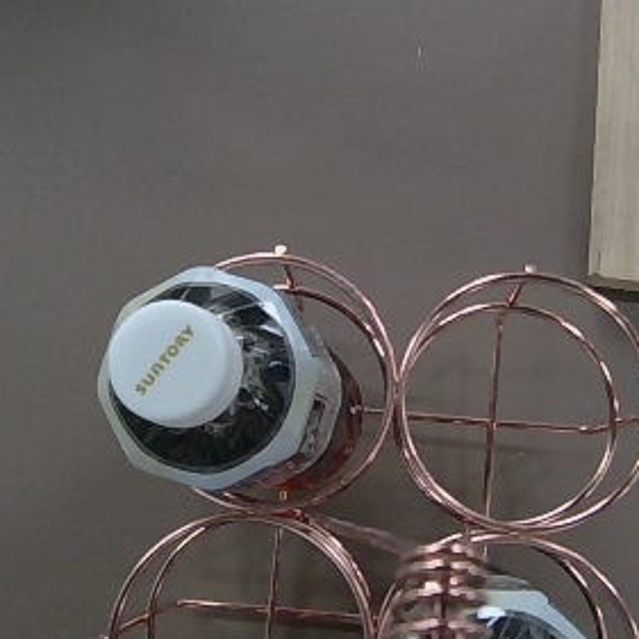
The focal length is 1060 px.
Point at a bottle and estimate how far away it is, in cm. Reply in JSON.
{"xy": [221, 392], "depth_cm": 29.8}
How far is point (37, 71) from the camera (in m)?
0.52
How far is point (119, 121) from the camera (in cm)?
51.1
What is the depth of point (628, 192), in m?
0.50
